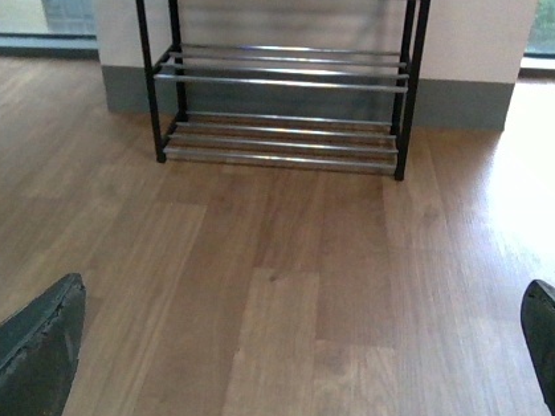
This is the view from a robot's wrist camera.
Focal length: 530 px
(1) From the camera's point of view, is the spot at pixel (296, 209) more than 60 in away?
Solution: no
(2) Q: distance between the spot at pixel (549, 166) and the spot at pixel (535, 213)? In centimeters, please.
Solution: around 18.1 cm
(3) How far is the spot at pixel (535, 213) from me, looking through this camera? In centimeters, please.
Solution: around 95.0 cm
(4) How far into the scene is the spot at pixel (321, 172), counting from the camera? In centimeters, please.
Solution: around 105.4 cm
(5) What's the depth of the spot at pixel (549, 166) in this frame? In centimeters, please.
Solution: around 107.5 cm
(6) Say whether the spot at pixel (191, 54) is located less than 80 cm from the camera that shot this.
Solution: no
